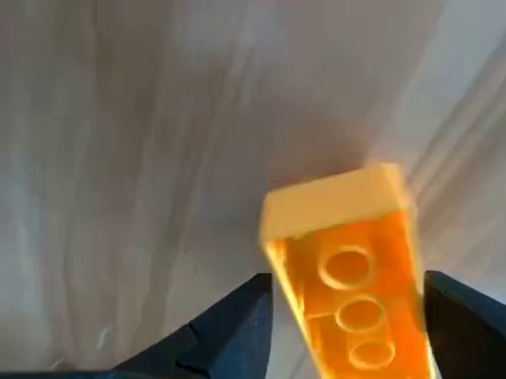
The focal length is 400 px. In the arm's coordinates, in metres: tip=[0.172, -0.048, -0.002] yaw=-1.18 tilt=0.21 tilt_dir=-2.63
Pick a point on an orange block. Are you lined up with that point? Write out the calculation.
Orange block: at (351, 299)
Where the gripper would land: (350, 288)
Offset right in the picture ≈ -0.001 m
Offset up in the picture ≈ 0.007 m (as if seen from straight overhead; perspective puts the point's pixel below the landing spot)
Picture right, in the arm's axes = (cos(yaw), sin(yaw)) = (cos(-1.18), sin(-1.18)) = (0.381, -0.925)
Picture up, in the arm's axes = (-sin(yaw), cos(yaw)) = (0.925, 0.381)
Move = offset right × picture right + offset up × picture up = -0.001 × (0.381, -0.925) + 0.007 × (0.925, 0.381) = (0.006, 0.004) m
Target = tip + move = (0.172, -0.048) + (0.006, 0.004) = (0.178, -0.044) m
Distance to move = √(0.006² + 0.004²) = 0.007 m
Lined up (within 0.02 m)? 0.007 < 0.02, so yes
